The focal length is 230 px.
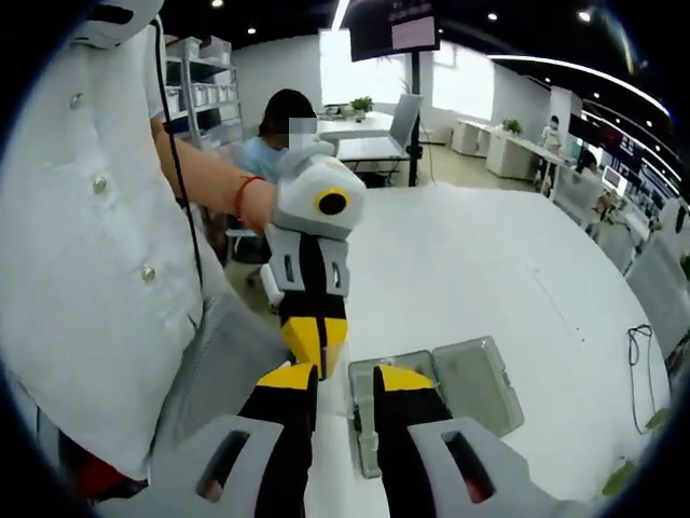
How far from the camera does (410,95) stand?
0.697 meters

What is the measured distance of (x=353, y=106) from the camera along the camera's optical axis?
2.624 metres

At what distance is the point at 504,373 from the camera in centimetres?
25.2

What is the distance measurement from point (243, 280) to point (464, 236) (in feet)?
4.594

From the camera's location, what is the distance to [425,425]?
57 mm

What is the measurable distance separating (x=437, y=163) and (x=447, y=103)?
6.532 ft

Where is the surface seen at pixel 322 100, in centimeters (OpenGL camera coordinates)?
(-46.4, 331.5, -376.8)

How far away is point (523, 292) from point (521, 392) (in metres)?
0.238

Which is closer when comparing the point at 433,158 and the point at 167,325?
the point at 167,325

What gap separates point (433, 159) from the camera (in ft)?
11.476

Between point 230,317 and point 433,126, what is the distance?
530.6 centimetres

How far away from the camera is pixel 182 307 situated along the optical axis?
17.3 centimetres

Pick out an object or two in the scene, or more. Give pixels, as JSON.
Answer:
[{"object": "person", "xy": [284, 135]}]

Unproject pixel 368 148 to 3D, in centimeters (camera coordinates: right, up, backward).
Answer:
(9.1, 47.0, -84.2)

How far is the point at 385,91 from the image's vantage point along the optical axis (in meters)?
3.607

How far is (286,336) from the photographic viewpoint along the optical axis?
0.159 m

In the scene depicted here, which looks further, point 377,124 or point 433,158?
point 433,158

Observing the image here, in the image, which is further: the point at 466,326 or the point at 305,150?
the point at 466,326
